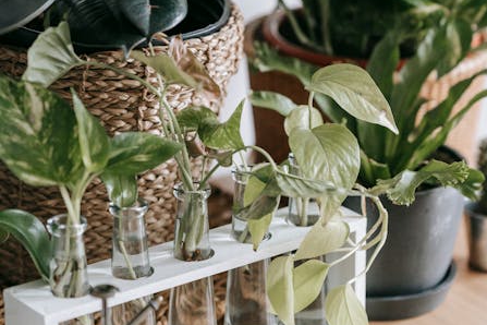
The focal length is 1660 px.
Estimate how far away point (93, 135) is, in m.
1.115
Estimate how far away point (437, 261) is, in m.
1.369
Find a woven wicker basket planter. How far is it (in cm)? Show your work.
Position in the image: (301, 97)
Edge pixels: (251, 77), (477, 106)
Apparent span = sqrt((477 - 251)**2 + (106 - 77)**2) = 228 px
Actual span ~ 20.8 cm
Distance from the camera = focal length * actual span / apparent span = 1660 * 20.8 / 228 = 151.4 cm
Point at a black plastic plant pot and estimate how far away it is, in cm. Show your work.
Position in the image: (414, 253)
Edge pixels: (390, 319), (449, 148)
Apparent span = sqrt((449 - 390)**2 + (319 - 148)**2) = 181 px
Actual span ~ 14.6 cm
Distance from the camera = focal length * actual span / apparent span = 1660 * 14.6 / 181 = 133.9 cm
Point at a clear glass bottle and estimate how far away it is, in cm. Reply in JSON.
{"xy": [134, 268], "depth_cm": 119.1}
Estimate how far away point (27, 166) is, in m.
1.126
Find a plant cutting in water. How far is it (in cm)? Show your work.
Position in the image: (266, 177)
Edge pixels: (57, 26), (377, 252)
Apparent span = sqrt((377 - 57)**2 + (252 - 26)**2) = 392 px
Actual span ~ 27.9 cm
Distance from the camera = focal length * actual span / apparent span = 1660 * 27.9 / 392 = 118.1 cm
